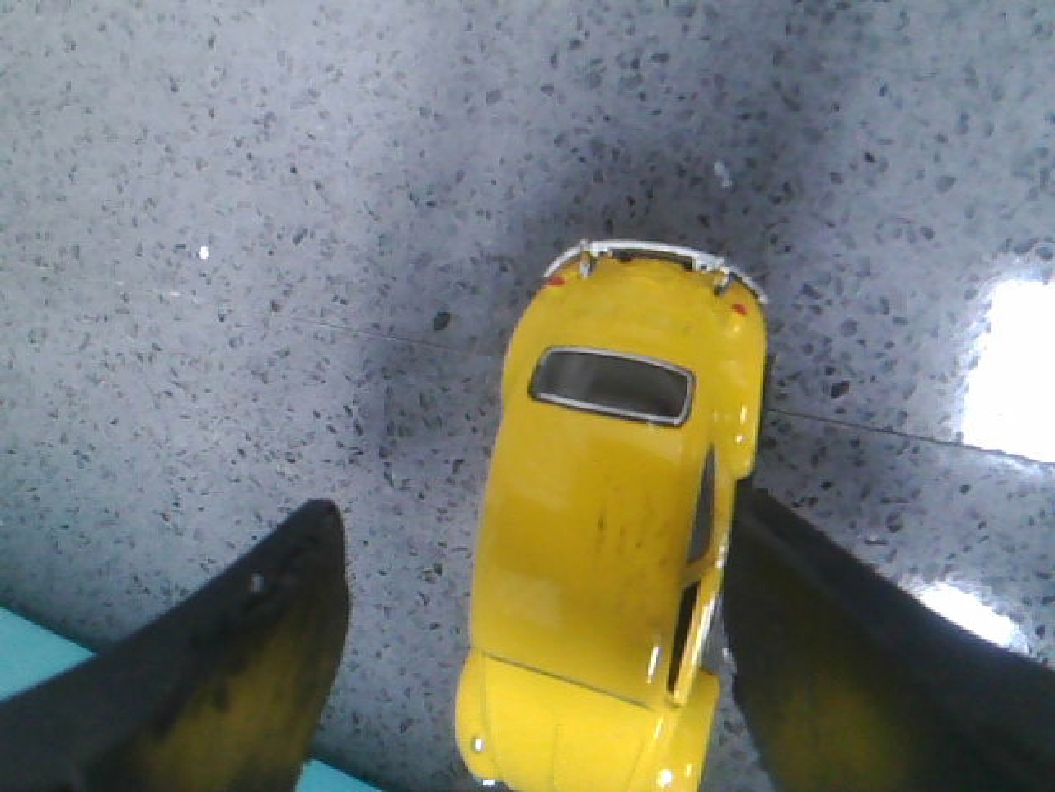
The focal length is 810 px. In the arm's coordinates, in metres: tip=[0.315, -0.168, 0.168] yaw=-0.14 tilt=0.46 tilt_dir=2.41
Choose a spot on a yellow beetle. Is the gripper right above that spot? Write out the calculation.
Yellow beetle: pixel (614, 528)
Where the gripper would land: (545, 574)
Gap right in the image: about 0.010 m
Gap up in the image: about 0.008 m
Image right, in the arm's axes = (cos(yaw), sin(yaw)) = (cos(-0.14), sin(-0.14)) = (0.990, -0.140)
Image up, in the arm's axes = (-sin(yaw), cos(yaw)) = (0.140, 0.990)
Move = gap right * image right + gap up * image up = 0.010 * (0.990, -0.140) + 0.008 * (0.140, 0.990) = (0.011, 0.007) m
Goal = tip + move = (0.315, -0.168) + (0.011, 0.007) = (0.326, -0.161) m
Length of the move = sqrt(0.011^2 + 0.007^2) = 0.013 m
Lined up (within 0.02 m)? 0.013 < 0.02, so yes
